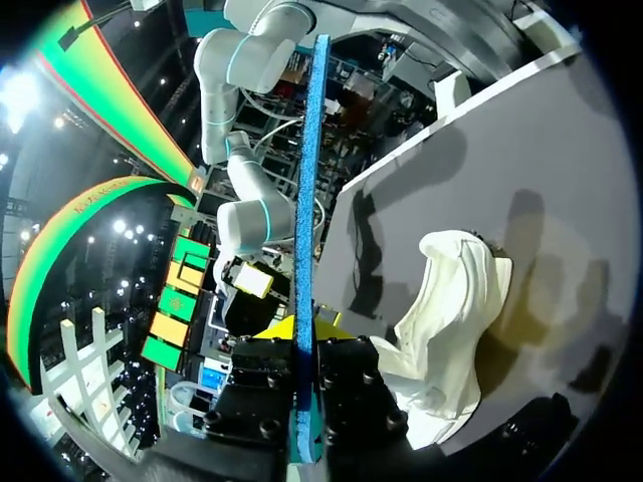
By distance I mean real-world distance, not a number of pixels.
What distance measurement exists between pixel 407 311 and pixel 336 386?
1.108 feet

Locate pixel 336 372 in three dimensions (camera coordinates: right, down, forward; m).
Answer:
(0.008, 0.049, 0.068)

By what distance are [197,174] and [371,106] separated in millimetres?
5122

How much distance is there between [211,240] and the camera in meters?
6.085

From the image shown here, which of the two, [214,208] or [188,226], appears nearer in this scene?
[214,208]

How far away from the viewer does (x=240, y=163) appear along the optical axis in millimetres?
514

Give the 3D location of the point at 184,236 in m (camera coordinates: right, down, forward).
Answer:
(-4.144, -0.129, 5.893)

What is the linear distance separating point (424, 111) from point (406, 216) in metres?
1.734

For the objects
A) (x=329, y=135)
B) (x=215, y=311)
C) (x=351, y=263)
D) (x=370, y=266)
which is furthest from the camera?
(x=215, y=311)

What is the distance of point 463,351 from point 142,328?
25.232ft

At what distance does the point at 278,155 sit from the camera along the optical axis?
7.592ft

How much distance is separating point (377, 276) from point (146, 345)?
24.888ft

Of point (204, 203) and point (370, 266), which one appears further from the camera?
point (204, 203)

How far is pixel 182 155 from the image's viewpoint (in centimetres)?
458.2

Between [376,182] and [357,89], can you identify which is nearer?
[376,182]

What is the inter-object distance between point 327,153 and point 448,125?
2484 mm

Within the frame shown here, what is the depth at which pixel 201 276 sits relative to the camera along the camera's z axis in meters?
2.197

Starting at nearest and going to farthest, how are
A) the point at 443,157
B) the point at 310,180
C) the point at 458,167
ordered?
1. the point at 310,180
2. the point at 458,167
3. the point at 443,157

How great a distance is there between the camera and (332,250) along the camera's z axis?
874 millimetres

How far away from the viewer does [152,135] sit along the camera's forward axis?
3.155 m

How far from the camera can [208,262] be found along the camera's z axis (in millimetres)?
2242

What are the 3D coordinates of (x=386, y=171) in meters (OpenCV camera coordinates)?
(0.222, -0.214, 0.607)

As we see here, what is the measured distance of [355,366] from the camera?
7.1cm
